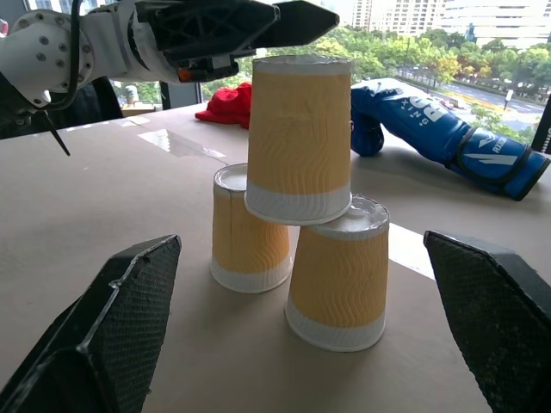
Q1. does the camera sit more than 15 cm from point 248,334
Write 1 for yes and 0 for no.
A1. 1

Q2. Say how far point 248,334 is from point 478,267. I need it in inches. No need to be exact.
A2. Around 7 in.

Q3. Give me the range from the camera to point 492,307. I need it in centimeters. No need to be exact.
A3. Maybe 7 cm.

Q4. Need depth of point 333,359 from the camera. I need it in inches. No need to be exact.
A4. The depth is 8 in.

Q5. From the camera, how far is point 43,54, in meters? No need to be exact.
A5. The camera is 0.26 m from point 43,54.

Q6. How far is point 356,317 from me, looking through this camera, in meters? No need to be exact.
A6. 0.21 m.

